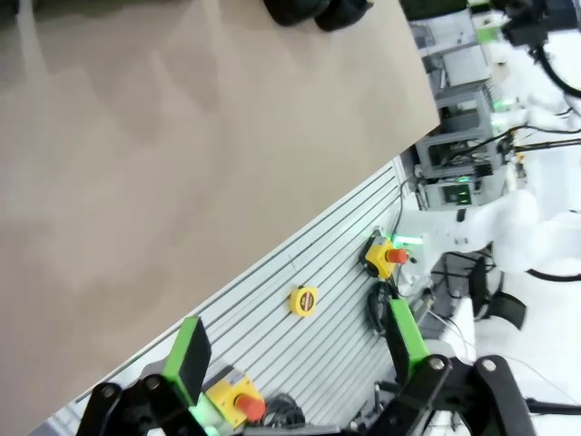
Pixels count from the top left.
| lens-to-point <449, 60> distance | 324.3 cm |
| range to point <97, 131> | 28.7 cm |
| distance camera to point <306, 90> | 49.7 cm |
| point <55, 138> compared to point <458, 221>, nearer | Point <55, 138> |
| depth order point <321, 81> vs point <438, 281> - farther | Point <438, 281> |
